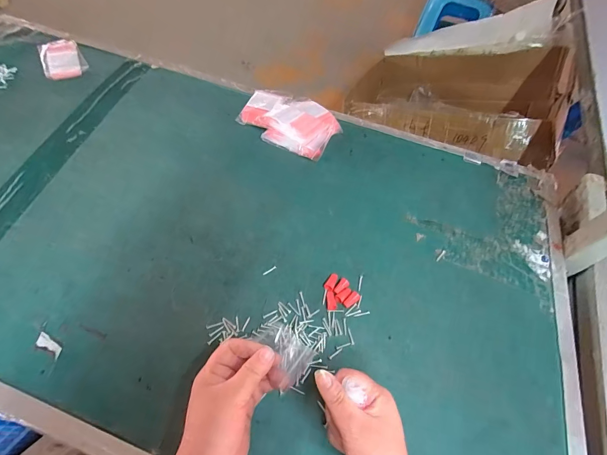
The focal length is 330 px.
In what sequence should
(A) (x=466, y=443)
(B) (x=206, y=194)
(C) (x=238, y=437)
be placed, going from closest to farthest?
(C) (x=238, y=437), (A) (x=466, y=443), (B) (x=206, y=194)

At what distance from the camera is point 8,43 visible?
2.279 feet

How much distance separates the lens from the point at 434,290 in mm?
430

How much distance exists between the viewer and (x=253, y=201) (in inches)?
19.42

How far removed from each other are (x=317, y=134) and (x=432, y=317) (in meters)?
0.34

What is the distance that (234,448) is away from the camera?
26.6 cm

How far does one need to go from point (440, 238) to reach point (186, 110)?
50.4 centimetres

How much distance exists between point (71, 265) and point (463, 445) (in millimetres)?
511

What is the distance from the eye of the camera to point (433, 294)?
1.403ft

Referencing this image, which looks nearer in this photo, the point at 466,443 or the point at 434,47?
the point at 466,443

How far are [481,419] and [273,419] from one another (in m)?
0.23

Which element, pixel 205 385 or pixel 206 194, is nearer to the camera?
pixel 205 385

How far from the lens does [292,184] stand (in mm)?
513

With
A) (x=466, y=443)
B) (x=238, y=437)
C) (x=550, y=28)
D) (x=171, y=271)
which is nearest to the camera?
(x=238, y=437)

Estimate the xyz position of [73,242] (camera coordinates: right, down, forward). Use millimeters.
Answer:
(-315, 20, 443)

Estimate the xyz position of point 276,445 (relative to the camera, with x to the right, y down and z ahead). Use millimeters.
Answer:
(-27, 222, 331)

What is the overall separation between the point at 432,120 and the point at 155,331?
961 mm

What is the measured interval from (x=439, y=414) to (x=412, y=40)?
1.29 metres

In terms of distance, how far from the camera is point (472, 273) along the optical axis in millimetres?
454

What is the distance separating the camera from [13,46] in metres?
0.69

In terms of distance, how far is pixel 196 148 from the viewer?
558 mm

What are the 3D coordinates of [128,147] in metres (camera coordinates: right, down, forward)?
(-0.295, -0.135, 0.547)
